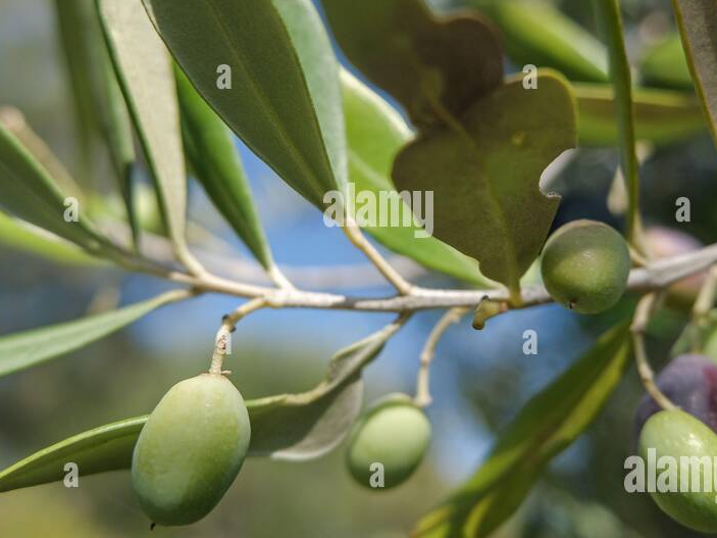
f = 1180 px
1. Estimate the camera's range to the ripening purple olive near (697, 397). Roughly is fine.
16 centimeters, roughly.
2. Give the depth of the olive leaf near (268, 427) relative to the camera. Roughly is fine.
That's 17 centimeters.
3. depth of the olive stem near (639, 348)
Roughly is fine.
It's about 17 centimeters away.
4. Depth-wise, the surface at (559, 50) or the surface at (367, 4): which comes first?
The surface at (367, 4) is nearer.
